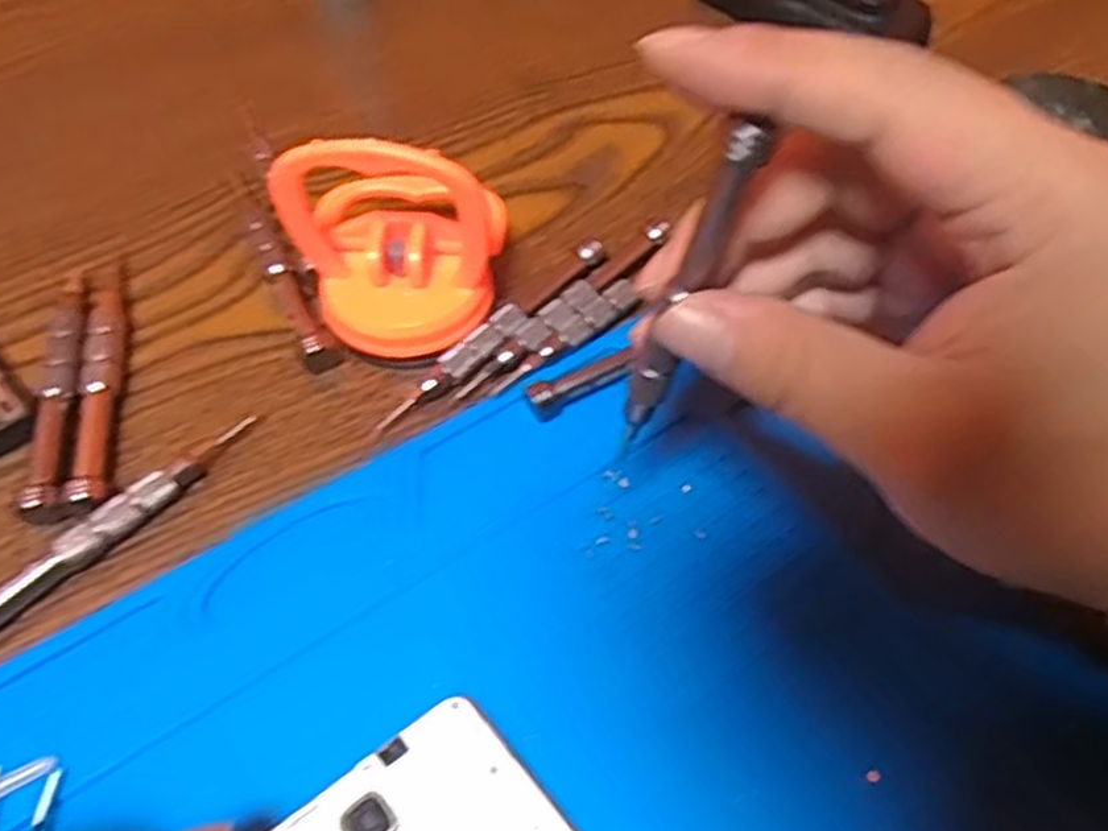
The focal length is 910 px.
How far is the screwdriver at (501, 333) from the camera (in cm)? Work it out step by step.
Edge pixels: (374, 433), (602, 243)
Real size across the view: about 9.8 cm
Size in the image = sqrt((602 - 374)^2 + (433 - 243)^2) = 297 px
Distance = focal length * real size / size in the image = 910 * 9.8 / 297 = 30.0 cm
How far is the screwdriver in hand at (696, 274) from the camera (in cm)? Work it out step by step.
Edge pixels: (762, 119), (620, 453)
Real size across the view: about 8.1 cm
Size in the image = sqrt((762 - 620)^2 + (453 - 119)^2) = 363 px
Distance = focal length * real size / size in the image = 910 * 8.1 / 363 = 20.3 cm
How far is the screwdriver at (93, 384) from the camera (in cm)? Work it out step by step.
Edge pixels: (120, 262), (84, 509)
Real size across the view: about 7.7 cm
Size in the image = sqrt((120 - 84)^2 + (509 - 262)^2) = 250 px
Distance = focal length * real size / size in the image = 910 * 7.7 / 250 = 28.0 cm
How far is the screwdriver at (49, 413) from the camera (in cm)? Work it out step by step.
Edge pixels: (66, 280), (37, 524)
Real size across the view: about 7.5 cm
Size in the image = sqrt((66 - 37)^2 + (524 - 280)^2) = 246 px
Distance = focal length * real size / size in the image = 910 * 7.5 / 246 = 27.7 cm
